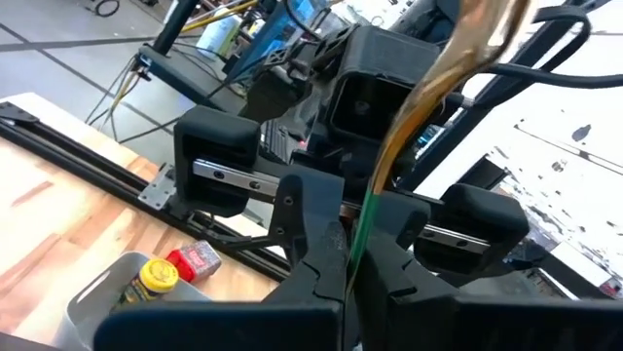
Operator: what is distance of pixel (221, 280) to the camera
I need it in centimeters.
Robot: Approximately 64.6 centimeters.
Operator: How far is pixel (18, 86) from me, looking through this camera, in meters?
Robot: Approximately 2.019 meters.
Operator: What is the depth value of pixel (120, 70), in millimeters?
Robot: Approximately 3087 millimeters.
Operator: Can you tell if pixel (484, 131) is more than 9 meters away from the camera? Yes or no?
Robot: No.
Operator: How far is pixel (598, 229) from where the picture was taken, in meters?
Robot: Approximately 4.024 meters.
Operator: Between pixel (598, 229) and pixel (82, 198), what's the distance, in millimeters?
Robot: Approximately 5386 millimeters.
